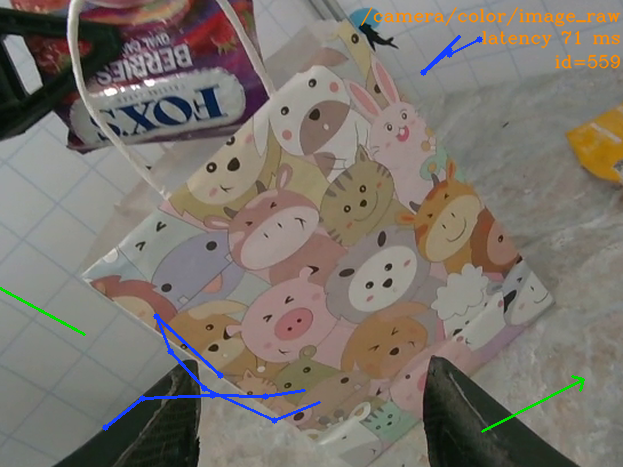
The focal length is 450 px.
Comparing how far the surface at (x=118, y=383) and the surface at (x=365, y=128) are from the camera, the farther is the surface at (x=118, y=383).
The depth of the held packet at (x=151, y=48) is 0.235 m.
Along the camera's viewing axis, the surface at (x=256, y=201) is 0.237 m out.
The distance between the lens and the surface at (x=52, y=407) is 0.642 m.
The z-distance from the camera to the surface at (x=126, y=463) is 0.063 m.
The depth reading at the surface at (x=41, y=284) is 0.617 m.
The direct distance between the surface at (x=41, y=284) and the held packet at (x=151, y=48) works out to 0.511 m.
